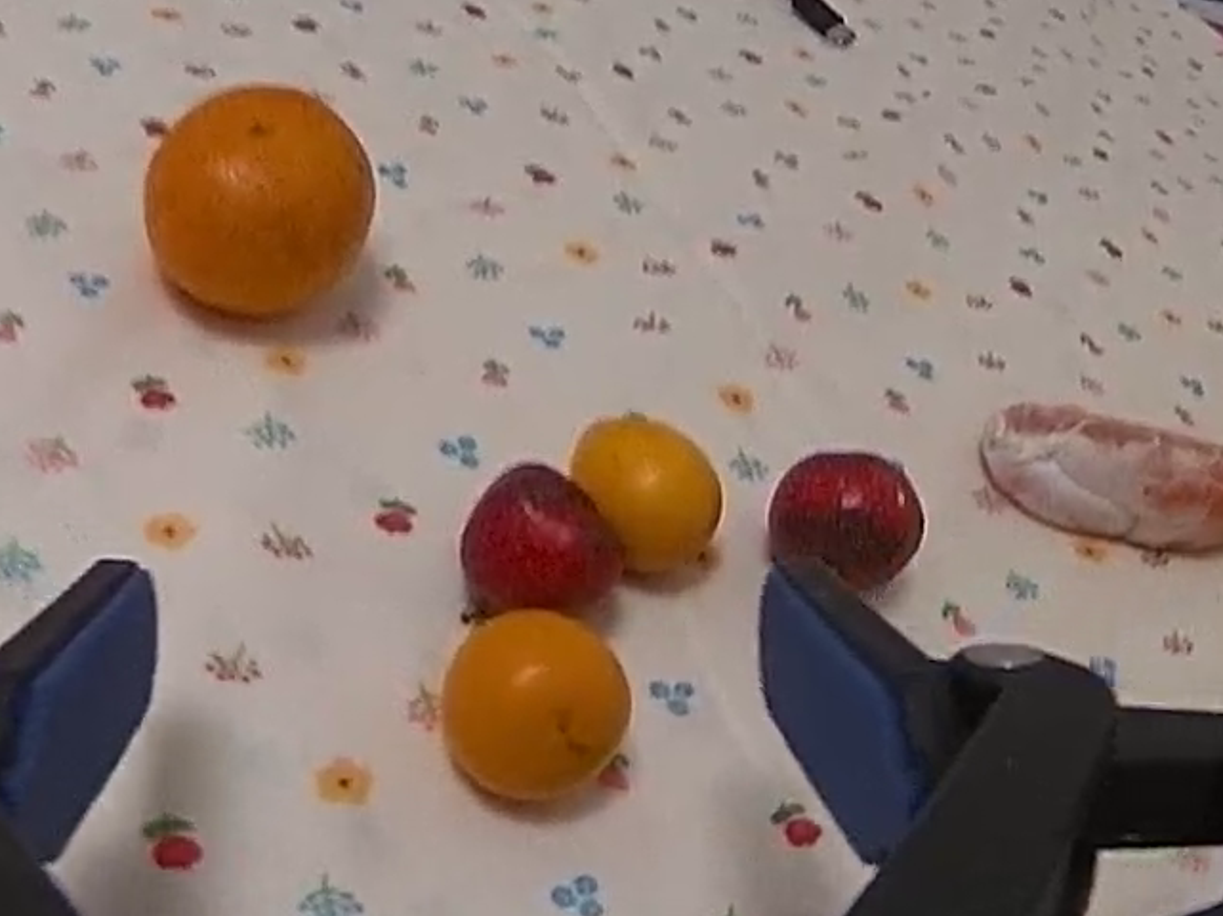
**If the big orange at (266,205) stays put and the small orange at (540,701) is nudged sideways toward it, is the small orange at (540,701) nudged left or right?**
left

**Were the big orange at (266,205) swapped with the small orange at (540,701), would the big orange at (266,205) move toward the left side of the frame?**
no

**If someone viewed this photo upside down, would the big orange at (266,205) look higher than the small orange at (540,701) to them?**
no

